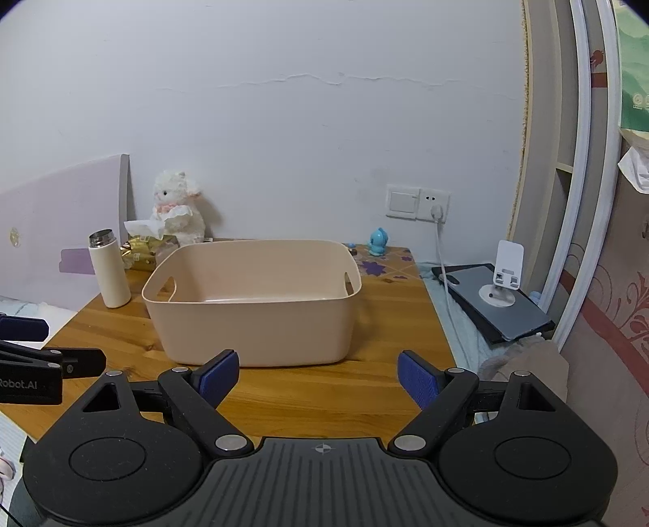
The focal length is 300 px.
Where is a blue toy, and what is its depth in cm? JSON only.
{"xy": [377, 244], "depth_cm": 75.6}
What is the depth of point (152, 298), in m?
0.379
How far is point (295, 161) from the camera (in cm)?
74.8
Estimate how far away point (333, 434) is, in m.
0.316
